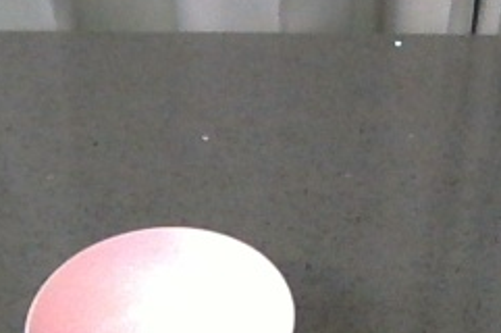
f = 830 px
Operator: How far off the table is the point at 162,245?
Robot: 3.8 cm
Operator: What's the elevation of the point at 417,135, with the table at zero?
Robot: 0.0 cm
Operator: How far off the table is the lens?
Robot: 30.8 cm
